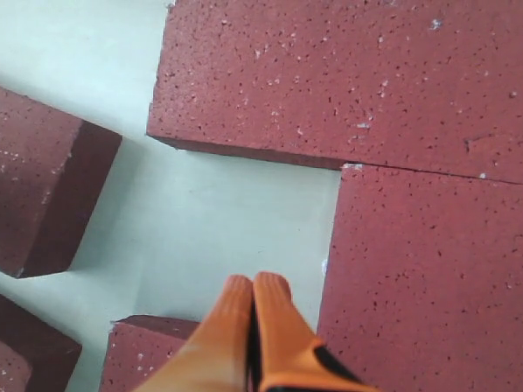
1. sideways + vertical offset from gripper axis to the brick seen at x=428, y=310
9.0 centimetres right, 6.4 centimetres down.
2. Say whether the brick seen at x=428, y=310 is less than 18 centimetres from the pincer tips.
Yes.
